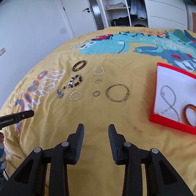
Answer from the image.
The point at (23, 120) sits 26.9 centimeters from the camera.
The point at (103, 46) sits 53.2 centimeters from the camera.
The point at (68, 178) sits 13.7 centimeters from the camera.
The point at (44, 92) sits 35.0 centimeters from the camera.
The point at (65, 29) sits 179.9 centimeters from the camera.
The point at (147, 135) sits 16.8 centimeters from the camera.
